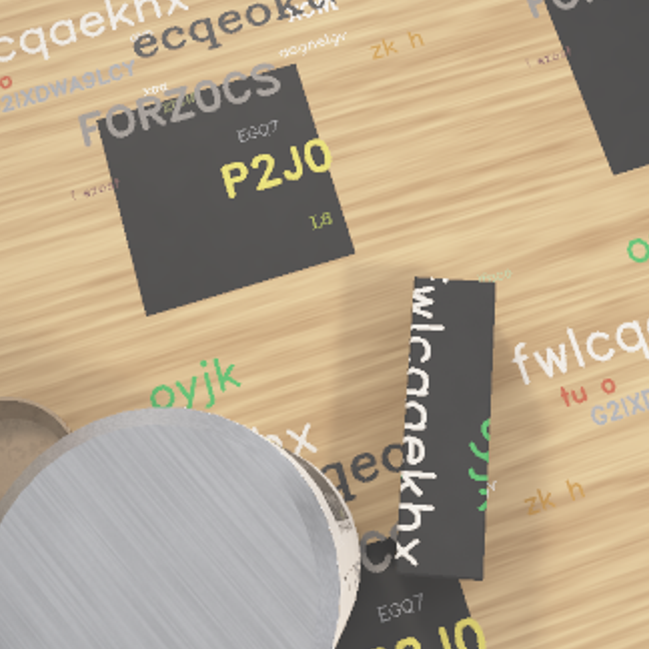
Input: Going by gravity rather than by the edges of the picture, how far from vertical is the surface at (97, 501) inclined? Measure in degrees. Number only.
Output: 90
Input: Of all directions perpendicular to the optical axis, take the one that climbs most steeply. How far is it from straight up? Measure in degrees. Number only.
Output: 77
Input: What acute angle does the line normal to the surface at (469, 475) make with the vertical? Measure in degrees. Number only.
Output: 0
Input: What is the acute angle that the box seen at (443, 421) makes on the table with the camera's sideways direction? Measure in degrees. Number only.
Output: 85
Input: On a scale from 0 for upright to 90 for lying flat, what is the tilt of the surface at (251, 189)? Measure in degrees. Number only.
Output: 90
